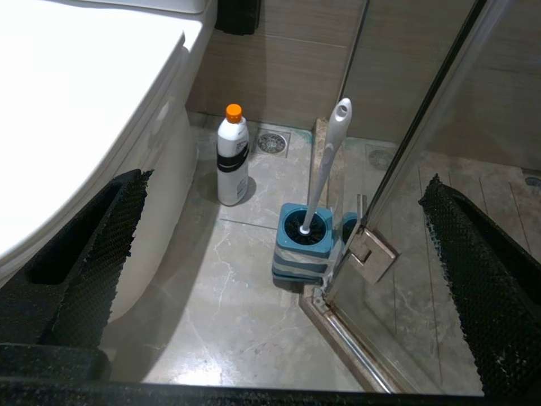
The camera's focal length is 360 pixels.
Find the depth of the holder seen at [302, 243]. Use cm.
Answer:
Roughly 65.6 cm
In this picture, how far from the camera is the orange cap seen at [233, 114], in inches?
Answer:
Roughly 27.8 in
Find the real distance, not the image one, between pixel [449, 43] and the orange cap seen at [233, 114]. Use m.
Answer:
Roughly 0.468 m
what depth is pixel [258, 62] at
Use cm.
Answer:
Roughly 93.9 cm
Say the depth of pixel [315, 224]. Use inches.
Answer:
Roughly 26.1 in
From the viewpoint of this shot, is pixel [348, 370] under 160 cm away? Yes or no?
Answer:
Yes
